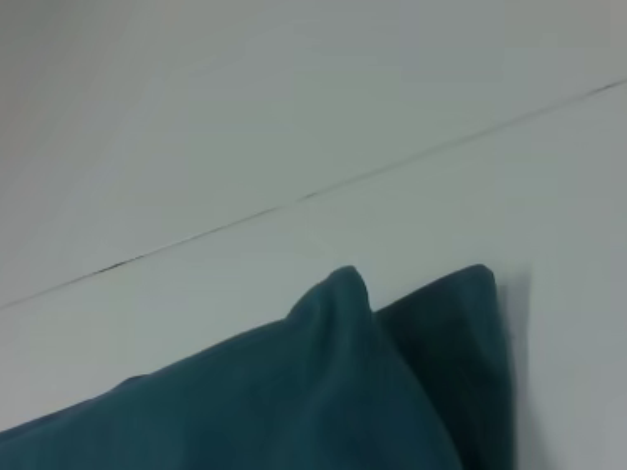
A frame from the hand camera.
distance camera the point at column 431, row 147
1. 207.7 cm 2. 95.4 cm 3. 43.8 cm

3

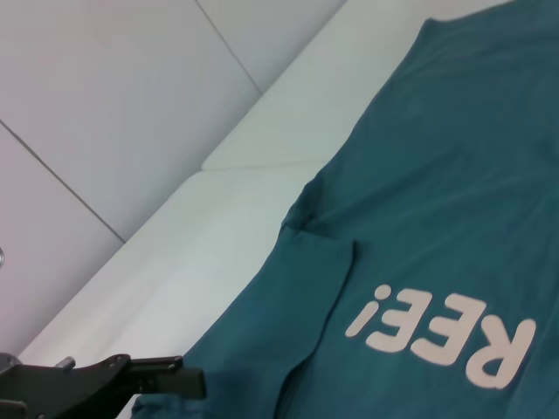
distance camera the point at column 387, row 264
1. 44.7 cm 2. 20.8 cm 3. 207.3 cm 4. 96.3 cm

1

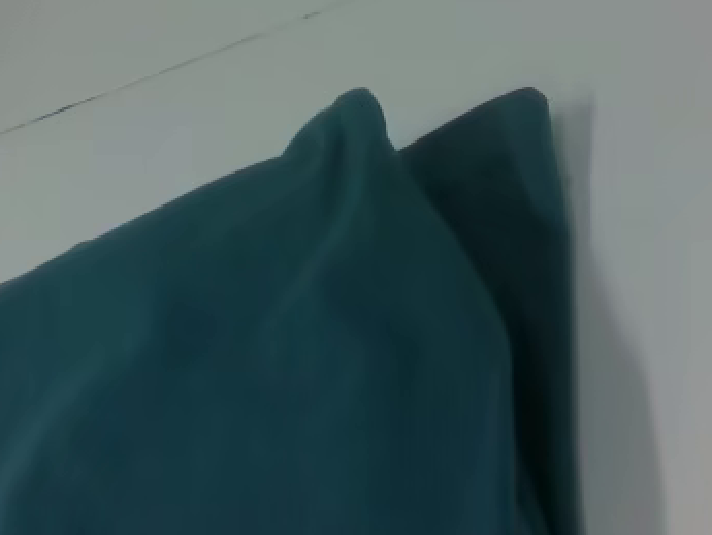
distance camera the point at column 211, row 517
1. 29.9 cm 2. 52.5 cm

1

